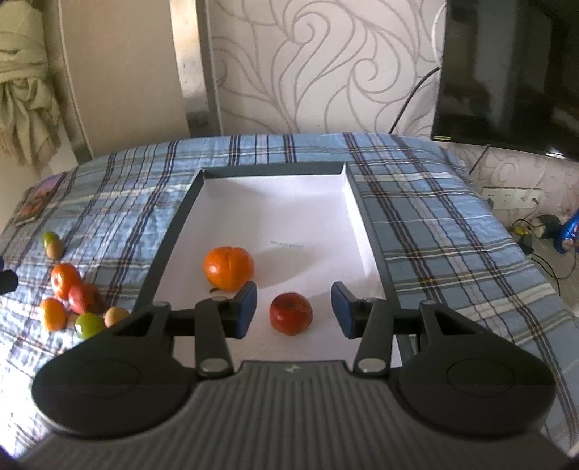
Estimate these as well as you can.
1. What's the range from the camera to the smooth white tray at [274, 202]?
30.5 centimeters.
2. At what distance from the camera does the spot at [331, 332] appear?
18.1 centimeters.
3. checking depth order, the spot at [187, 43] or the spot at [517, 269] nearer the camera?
The spot at [517, 269].
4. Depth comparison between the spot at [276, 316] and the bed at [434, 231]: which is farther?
The bed at [434, 231].
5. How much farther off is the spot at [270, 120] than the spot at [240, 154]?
15.3 centimeters.
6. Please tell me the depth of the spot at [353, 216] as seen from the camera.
26.6 centimeters.
